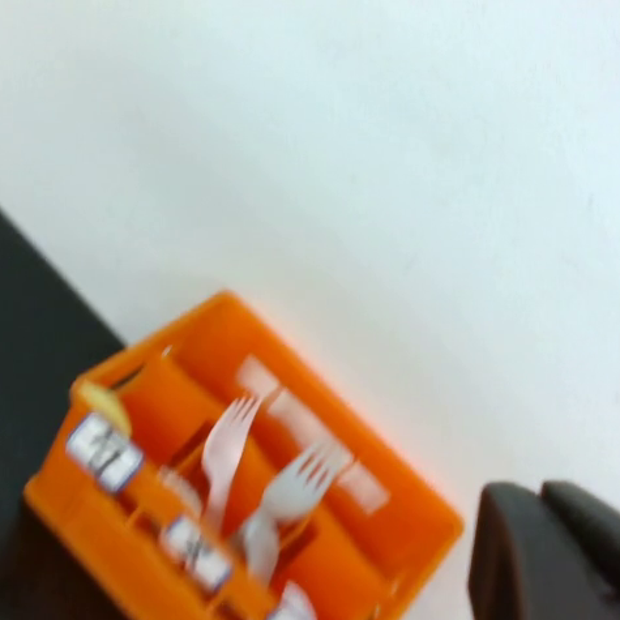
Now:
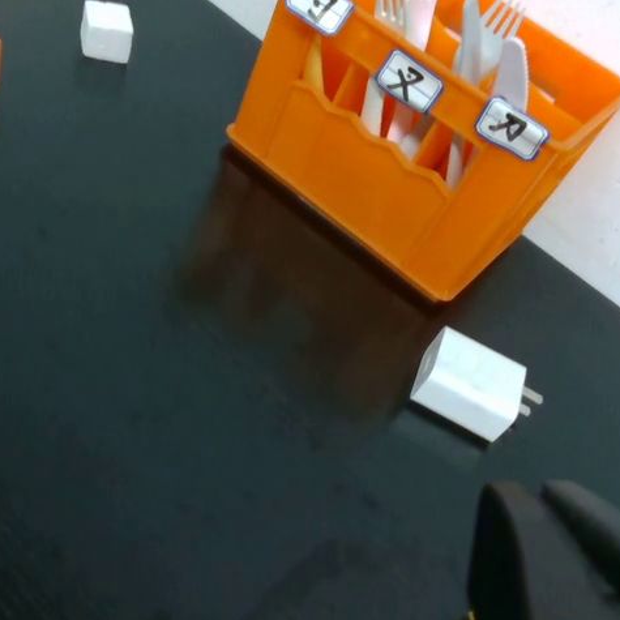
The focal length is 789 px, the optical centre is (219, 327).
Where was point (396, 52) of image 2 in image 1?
[184, 518]
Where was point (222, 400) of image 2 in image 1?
out of view
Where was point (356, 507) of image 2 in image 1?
out of view
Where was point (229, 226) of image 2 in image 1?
out of view
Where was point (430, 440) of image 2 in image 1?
out of view
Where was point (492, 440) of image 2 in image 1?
out of view
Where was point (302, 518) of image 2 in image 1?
out of view
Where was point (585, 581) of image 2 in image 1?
on the gripper
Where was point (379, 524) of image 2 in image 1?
out of view
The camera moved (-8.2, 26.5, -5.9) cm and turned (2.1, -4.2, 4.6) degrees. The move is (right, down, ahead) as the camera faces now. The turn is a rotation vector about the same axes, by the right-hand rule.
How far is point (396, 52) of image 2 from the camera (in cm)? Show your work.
Same point in image 1: (184, 518)
Lens distortion: small
Without the rotation = (184, 518) rotated by (-2.1, 4.2, -4.6) degrees = (259, 549)
Disparity in y = 549 - 52 = 497 px
Pixels from centre = 549 - 327 = 222 px
Depth = (focal length * move down - pixels from centre * move ahead) / disparity = (789 * 26.5 - 222 * (-5.9)) / 497 = (20908.5 - (-1309.8)) / 497 = 22218.3 / 497 = 44.7 cm
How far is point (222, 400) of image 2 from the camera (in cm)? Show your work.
Same point in image 1: out of view, so can't triangulate
Depth by eye ~ 42.3 cm
